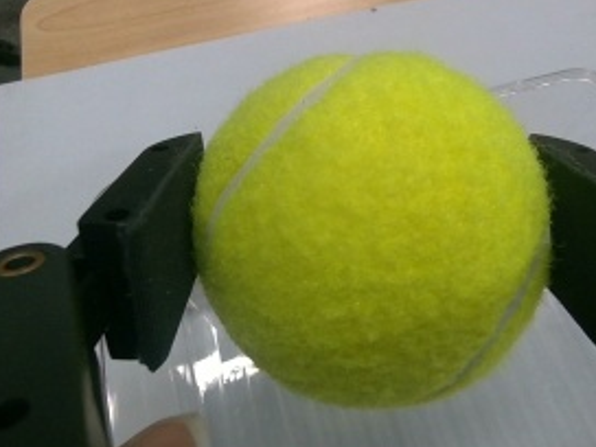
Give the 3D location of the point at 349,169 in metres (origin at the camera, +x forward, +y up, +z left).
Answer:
(0.077, 0.009, -0.008)

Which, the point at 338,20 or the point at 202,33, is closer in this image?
the point at 338,20

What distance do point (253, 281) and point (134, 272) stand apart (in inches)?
0.77

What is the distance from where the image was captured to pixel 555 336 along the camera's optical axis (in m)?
0.173

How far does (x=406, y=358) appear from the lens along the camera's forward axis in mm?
81

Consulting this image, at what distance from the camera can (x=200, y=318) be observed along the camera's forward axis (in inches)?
7.21

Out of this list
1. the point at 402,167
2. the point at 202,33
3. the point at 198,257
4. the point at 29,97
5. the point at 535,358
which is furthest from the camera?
the point at 202,33

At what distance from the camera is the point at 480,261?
0.077 m

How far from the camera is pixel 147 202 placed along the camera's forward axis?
8.2 centimetres

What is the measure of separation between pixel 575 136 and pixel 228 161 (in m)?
0.187

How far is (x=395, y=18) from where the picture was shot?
0.248m

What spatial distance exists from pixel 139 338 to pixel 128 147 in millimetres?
163

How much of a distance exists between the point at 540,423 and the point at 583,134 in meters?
0.131

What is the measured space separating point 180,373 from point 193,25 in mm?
205

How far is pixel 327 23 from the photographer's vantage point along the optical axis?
0.252m

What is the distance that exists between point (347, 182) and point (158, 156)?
43 millimetres

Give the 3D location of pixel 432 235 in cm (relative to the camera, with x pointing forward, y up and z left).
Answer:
(7.5, -0.2, -2.2)

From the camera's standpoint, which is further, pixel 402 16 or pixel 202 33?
pixel 202 33

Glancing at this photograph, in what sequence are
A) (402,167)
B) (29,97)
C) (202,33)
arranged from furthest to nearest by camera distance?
(202,33) > (29,97) > (402,167)

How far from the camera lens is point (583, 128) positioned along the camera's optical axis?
0.693 ft

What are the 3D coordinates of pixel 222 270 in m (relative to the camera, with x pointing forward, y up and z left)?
(0.090, -0.009, 0.014)

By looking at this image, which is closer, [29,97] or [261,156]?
[261,156]

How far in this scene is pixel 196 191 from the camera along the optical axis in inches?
3.92
